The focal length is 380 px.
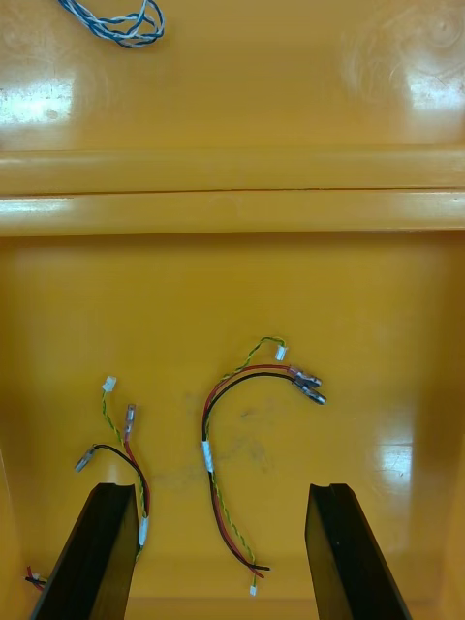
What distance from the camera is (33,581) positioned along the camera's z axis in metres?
0.273

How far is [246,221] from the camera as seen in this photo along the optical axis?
14.5 centimetres

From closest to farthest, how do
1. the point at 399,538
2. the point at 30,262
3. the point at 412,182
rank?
the point at 412,182 → the point at 30,262 → the point at 399,538

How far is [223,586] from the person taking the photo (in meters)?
0.277

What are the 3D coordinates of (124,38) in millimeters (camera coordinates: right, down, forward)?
(-47, -127, 177)

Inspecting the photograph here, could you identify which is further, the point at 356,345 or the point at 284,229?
the point at 356,345

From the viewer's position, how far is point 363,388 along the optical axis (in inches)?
9.18

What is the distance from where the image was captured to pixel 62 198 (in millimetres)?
143

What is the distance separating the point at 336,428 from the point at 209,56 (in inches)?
8.70

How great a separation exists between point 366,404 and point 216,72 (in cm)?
20.5

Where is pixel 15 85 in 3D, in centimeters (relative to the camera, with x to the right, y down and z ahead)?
(-10.5, -11.3, 19.0)

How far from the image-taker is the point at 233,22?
181 mm

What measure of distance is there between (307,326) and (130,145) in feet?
0.453

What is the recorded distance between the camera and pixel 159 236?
209mm

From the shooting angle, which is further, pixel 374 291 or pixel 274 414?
pixel 274 414

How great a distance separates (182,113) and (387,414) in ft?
0.690

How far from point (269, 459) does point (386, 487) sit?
0.268ft

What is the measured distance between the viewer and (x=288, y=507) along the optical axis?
25.8 cm

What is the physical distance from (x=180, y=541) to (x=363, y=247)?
23.1cm

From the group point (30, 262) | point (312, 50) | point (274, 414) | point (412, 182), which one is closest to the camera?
point (412, 182)

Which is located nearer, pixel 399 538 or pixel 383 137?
pixel 383 137

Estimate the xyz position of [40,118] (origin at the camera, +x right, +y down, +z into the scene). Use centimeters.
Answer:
(-9.4, -9.8, 19.4)

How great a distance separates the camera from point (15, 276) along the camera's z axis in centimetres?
21.6
